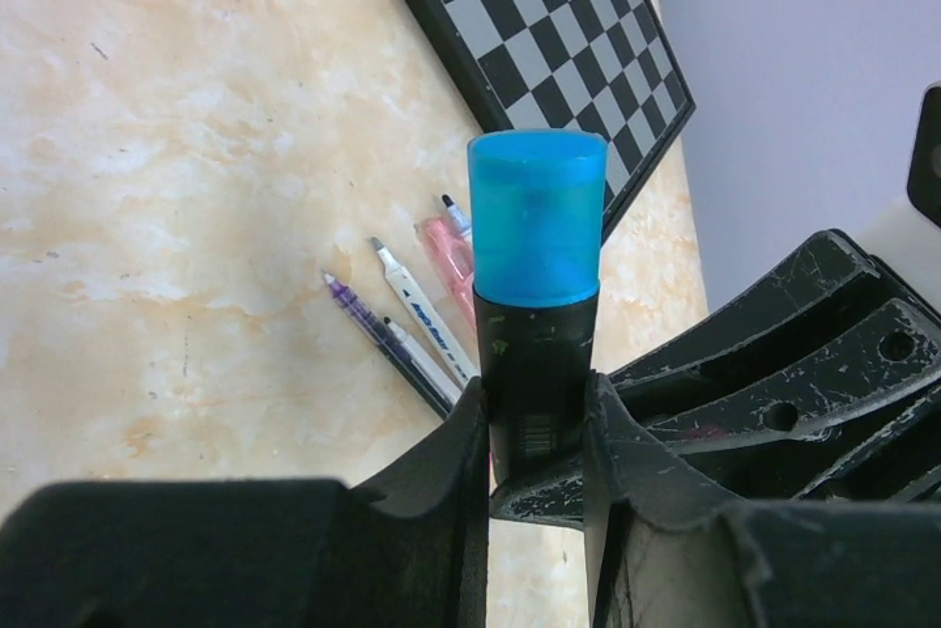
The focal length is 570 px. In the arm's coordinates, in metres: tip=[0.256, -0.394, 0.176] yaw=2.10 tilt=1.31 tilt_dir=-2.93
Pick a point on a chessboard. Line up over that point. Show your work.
Chessboard: at (558, 64)
Going straight down, the gripper lands at: (266, 425)
Offset right in the image ≈ 0.163 m
Offset up in the image ≈ 0.280 m
Image right, in the arm's axes = (cos(yaw), sin(yaw)) = (cos(2.10), sin(2.10)) = (-0.505, 0.863)
Image up, in the arm's axes = (-sin(yaw), cos(yaw)) = (-0.863, -0.505)
Move = offset right × image right + offset up × image up = 0.163 × (-0.505, 0.863) + 0.280 × (-0.863, -0.505) = (-0.324, -0.001) m
New position = tip + move = (0.256, -0.394) + (-0.324, -0.001) = (-0.068, -0.395) m
Length of the move = √((-0.324)² + (-0.001)²) = 0.324 m
Lined up to begin with (within 0.02 m)? 0.324 ≥ 0.02, so no
